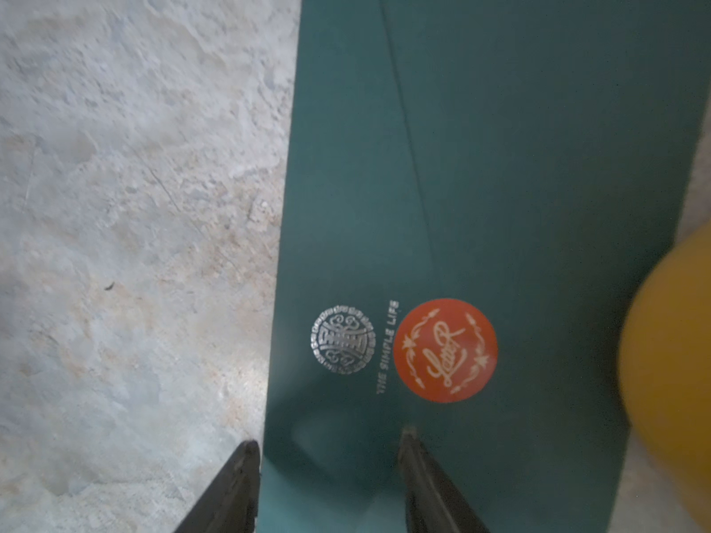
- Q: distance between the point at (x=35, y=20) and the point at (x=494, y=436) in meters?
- 0.215 metres.
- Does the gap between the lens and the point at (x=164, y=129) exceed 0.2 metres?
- No.
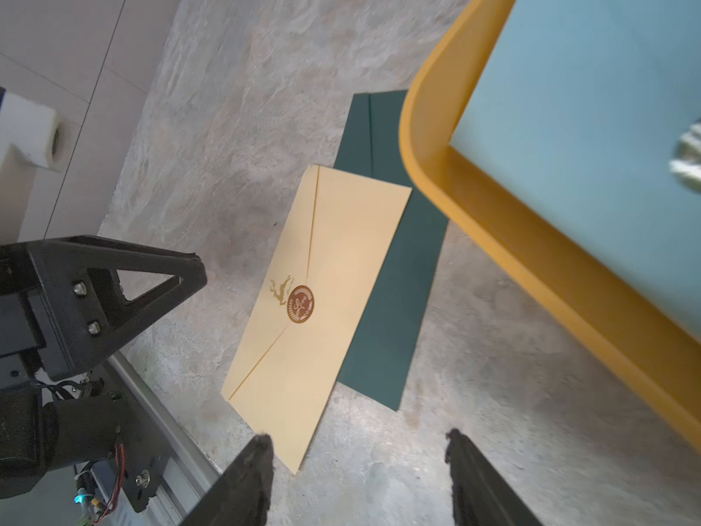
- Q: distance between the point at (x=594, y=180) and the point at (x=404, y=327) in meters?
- 0.129 metres.
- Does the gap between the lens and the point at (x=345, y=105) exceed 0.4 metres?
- No.
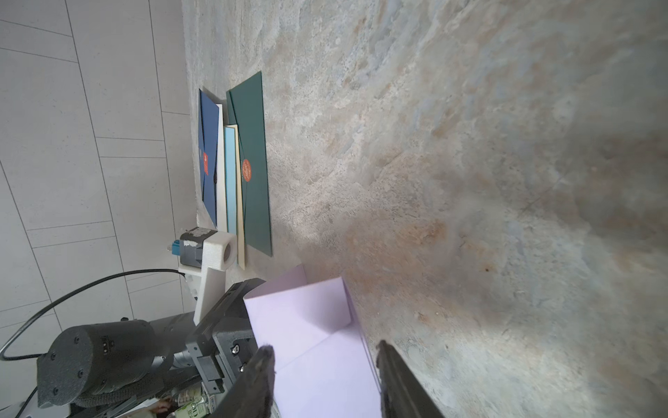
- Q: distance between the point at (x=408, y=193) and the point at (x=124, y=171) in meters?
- 0.653 metres.
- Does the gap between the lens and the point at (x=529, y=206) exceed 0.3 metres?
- No.
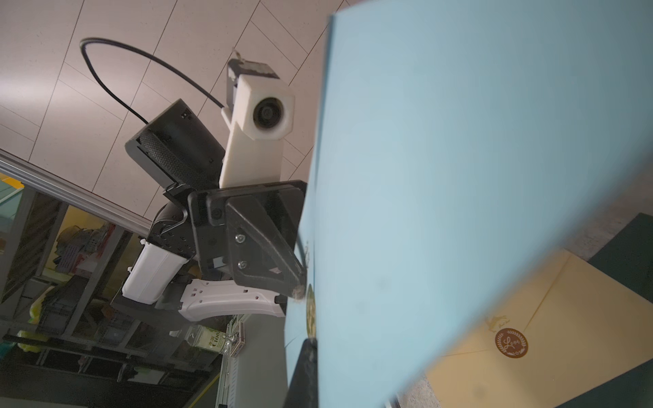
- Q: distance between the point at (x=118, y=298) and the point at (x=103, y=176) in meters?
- 0.418 metres.
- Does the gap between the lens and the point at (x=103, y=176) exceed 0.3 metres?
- Yes.
